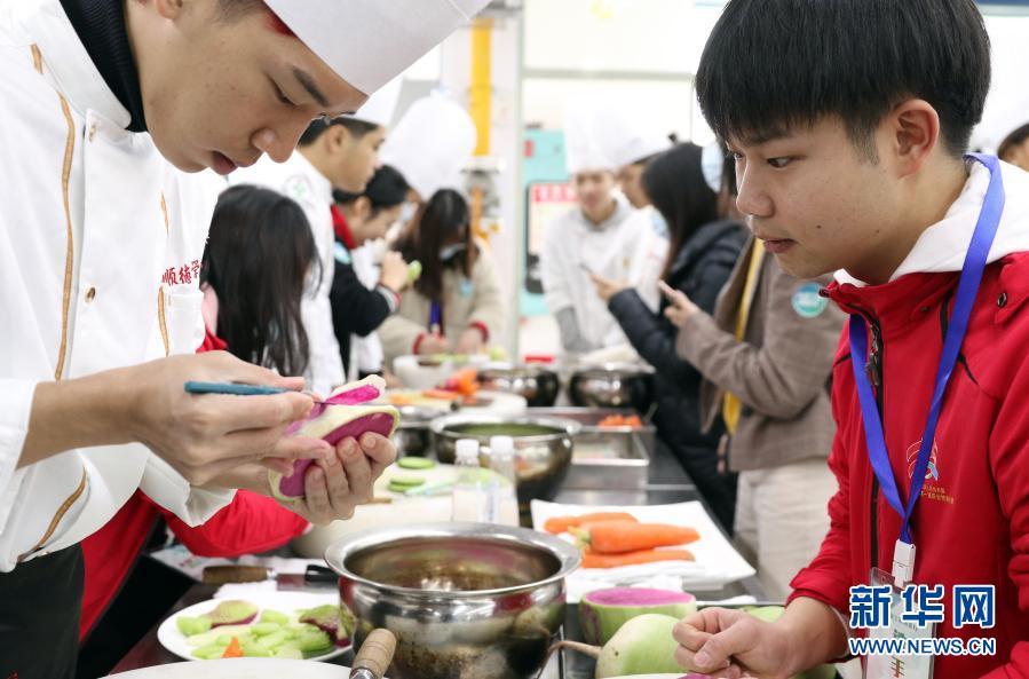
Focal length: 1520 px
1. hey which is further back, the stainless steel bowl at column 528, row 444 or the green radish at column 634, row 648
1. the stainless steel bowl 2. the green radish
1.
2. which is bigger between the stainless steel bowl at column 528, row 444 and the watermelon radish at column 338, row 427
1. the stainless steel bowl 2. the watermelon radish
1.
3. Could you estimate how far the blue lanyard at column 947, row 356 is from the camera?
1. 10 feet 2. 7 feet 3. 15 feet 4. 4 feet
4.
